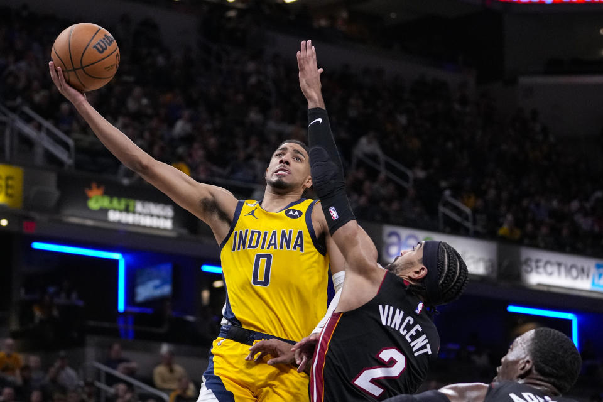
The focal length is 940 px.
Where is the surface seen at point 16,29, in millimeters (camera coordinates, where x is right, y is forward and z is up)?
(-6136, 20250, 3687)

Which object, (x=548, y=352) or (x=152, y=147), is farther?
(x=152, y=147)

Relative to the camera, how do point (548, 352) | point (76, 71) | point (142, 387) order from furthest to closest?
point (142, 387), point (76, 71), point (548, 352)

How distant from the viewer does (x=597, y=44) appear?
33469 millimetres

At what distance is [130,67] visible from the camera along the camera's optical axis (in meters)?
21.2

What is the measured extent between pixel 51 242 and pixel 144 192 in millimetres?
5317

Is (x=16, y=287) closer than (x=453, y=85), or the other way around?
(x=16, y=287)

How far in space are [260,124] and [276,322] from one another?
672 inches

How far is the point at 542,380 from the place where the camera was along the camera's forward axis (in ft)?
10.6

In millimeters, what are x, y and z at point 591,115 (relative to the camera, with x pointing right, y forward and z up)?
(9752, 31625, 2884)

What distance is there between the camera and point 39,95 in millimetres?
17516

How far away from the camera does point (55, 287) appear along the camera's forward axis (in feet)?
65.9

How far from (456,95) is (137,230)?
16181mm

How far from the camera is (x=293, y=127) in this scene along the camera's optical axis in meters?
22.4

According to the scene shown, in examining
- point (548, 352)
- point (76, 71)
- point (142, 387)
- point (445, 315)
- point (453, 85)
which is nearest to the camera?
point (548, 352)

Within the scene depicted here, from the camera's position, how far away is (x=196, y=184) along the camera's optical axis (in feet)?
17.5

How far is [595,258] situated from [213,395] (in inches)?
766

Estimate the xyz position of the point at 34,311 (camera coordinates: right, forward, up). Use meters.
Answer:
(-4.69, 16.53, -1.94)

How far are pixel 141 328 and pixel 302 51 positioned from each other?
13547mm

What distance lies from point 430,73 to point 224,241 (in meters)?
26.5

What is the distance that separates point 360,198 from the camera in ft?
66.1

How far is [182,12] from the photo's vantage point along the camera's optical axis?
84.2ft

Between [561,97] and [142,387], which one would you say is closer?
[142,387]
